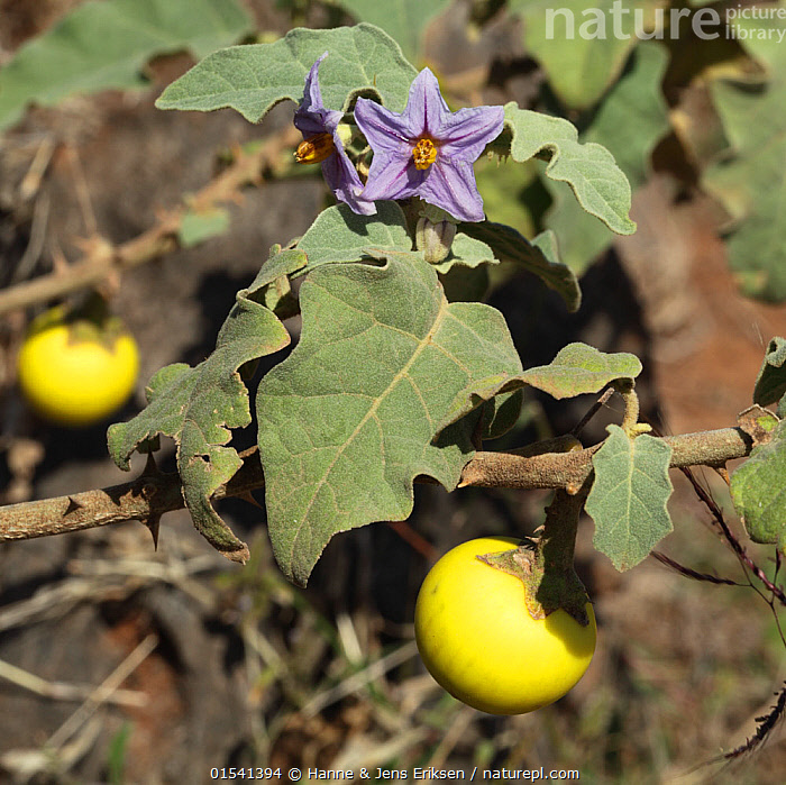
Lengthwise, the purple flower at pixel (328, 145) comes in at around 1 inch.
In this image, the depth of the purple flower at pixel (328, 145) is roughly 8 inches.
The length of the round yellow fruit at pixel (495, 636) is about 1 inch.
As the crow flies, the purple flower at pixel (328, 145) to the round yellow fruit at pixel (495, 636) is 3 inches.
